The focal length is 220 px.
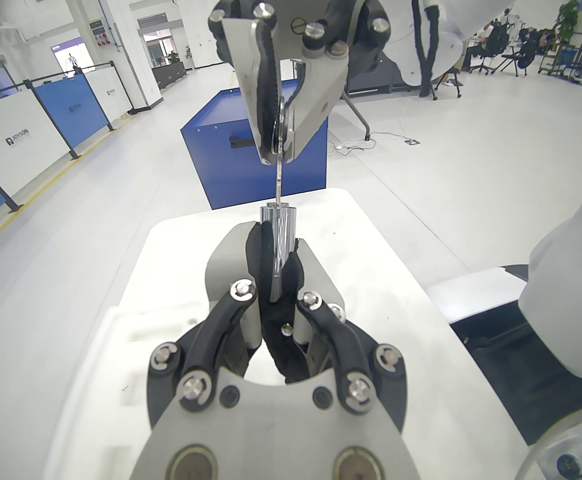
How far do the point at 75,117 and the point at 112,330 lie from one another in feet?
15.63

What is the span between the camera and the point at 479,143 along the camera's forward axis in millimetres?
2077

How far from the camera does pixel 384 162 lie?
199.4 cm

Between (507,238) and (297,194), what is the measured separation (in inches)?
55.80

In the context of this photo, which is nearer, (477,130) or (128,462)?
(128,462)

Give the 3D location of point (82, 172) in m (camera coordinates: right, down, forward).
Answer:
(-2.598, -0.944, 2.751)

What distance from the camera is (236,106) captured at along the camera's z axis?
75.8 centimetres

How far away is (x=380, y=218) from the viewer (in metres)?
1.46

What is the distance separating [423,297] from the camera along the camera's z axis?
1.228 feet

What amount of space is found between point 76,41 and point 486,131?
7283 millimetres

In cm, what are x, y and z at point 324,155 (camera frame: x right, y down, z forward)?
(13.7, -26.5, 64.8)

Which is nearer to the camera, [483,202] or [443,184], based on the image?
[483,202]

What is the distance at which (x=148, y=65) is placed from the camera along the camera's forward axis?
4781 mm

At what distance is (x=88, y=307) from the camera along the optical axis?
3.944 feet

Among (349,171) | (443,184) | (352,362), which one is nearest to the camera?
(352,362)

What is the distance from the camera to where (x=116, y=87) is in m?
4.33

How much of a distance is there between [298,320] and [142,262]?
0.56m

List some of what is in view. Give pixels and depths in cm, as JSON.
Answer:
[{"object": "lock", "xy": [279, 222], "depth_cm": 11.3}]
